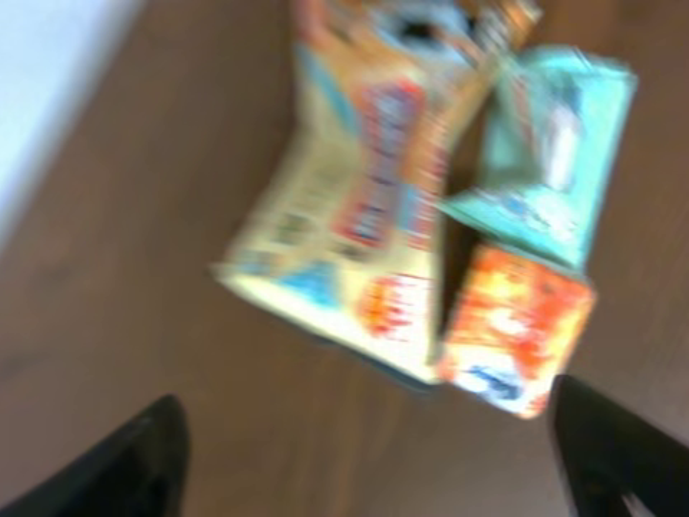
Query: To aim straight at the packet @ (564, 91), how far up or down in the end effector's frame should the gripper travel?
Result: 5 centimeters up.
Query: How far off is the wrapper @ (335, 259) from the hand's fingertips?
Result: 15 centimeters.
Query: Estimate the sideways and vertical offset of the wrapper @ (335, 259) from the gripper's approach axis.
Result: 1 centimeter left and 3 centimeters down.
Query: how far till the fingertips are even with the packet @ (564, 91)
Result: 18 centimeters.
